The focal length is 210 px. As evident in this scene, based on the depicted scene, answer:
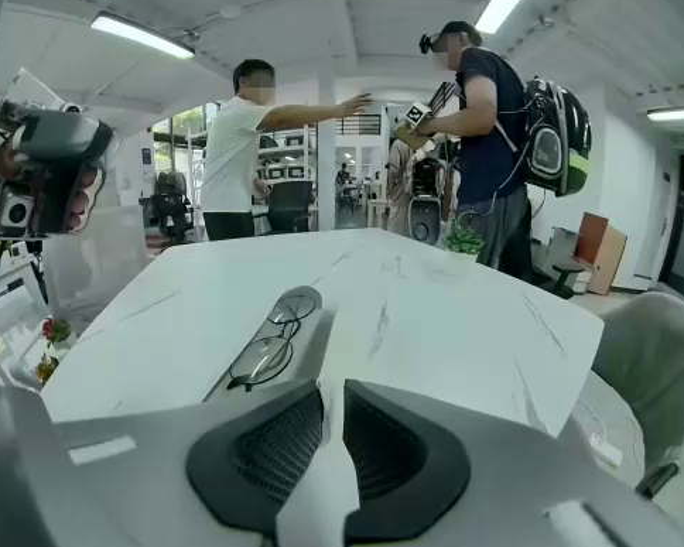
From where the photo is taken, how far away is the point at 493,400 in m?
0.140

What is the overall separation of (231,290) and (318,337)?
175 millimetres

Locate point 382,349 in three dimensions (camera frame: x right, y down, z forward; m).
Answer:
(0.040, 0.075, 0.203)

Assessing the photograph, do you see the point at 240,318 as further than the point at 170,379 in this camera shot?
Yes

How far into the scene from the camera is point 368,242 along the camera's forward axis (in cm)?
60.1

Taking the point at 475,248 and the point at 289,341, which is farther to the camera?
the point at 475,248

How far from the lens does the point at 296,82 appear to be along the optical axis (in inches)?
107.33

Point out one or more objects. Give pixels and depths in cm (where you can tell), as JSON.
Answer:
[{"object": "grey chair", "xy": [663, 362]}, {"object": "small plant", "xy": [461, 242], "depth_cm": 34.9}]

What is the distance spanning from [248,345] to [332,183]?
10.935 ft

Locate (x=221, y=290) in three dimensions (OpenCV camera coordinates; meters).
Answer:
(-0.187, 0.026, 0.303)

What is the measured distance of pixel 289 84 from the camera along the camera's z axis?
108.34 inches

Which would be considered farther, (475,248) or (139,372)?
(475,248)

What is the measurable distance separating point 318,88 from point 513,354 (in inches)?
150.36

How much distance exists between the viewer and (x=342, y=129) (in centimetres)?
774.9

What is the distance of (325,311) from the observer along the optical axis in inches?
10.45

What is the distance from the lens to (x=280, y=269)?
1.295 feet

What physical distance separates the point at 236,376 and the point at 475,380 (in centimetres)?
20.7

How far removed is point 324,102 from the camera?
272.8 centimetres
